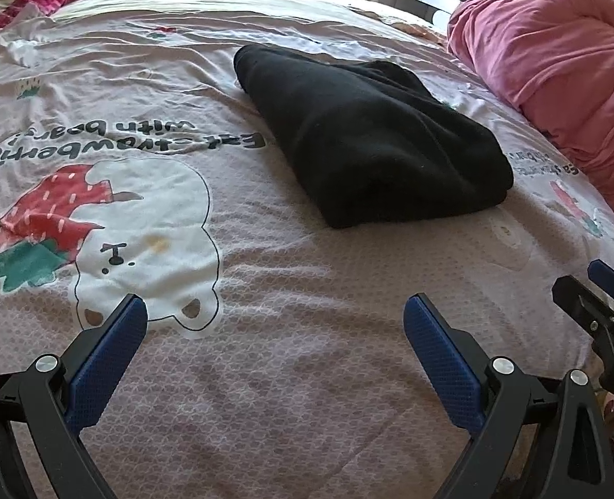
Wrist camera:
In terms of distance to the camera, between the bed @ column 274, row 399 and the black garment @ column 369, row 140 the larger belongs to the black garment.
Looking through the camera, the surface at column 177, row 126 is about 25 cm away.
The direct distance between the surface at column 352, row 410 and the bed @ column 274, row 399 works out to 4 cm.
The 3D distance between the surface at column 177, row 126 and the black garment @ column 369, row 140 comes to 17 cm.
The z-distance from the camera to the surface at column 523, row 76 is 47 cm.
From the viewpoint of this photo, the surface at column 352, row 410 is 13 cm away.
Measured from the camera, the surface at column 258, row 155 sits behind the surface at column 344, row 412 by 11 cm.
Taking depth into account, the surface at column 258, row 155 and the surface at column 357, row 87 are 9 cm apart.
